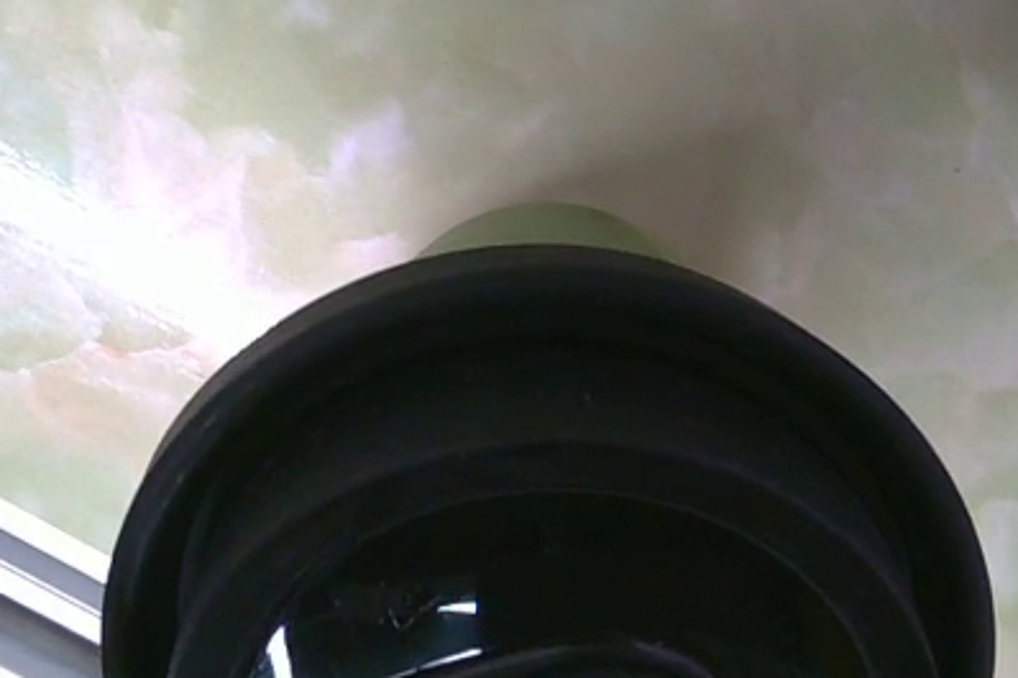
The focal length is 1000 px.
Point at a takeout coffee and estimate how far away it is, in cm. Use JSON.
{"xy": [548, 523], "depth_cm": 8.2}
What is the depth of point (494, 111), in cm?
18.8
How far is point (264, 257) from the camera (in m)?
0.20
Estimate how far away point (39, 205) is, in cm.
19.6
